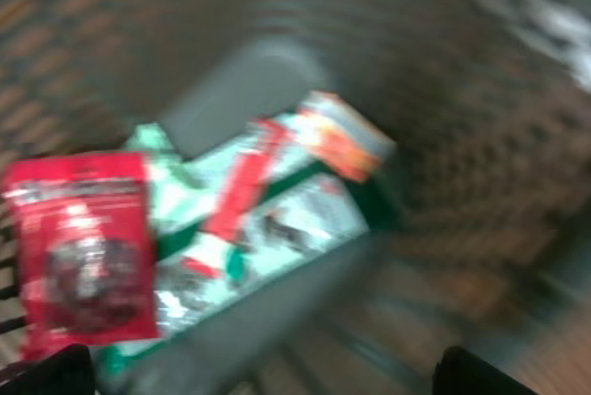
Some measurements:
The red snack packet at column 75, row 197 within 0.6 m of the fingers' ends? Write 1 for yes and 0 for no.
1

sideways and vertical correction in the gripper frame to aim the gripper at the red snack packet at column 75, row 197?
left: 0.146 m, down: 0.069 m

